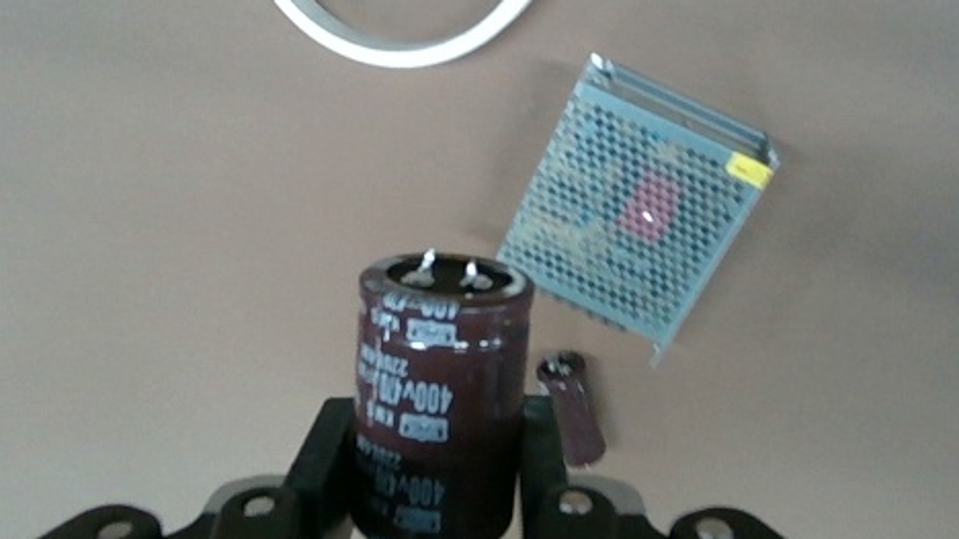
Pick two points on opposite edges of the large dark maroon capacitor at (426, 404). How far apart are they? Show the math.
Physical size: about 2.8 cm
Endpoints: (356, 397), (521, 414)
Size in pixels = sqrt((521 - 356)^2 + (414 - 397)^2) = 166 px
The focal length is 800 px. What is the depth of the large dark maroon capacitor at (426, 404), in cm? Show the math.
Distance = focal length * physical size / size in pixels = 800 * 2.8 / 166 = 13.5 cm
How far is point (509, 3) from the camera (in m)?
0.387
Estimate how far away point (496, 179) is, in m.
0.444
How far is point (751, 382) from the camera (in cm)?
45.3
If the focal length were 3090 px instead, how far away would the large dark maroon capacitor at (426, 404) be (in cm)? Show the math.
Distance = focal length * physical size / size in pixels = 3090 * 2.8 / 166 = 52.1 cm
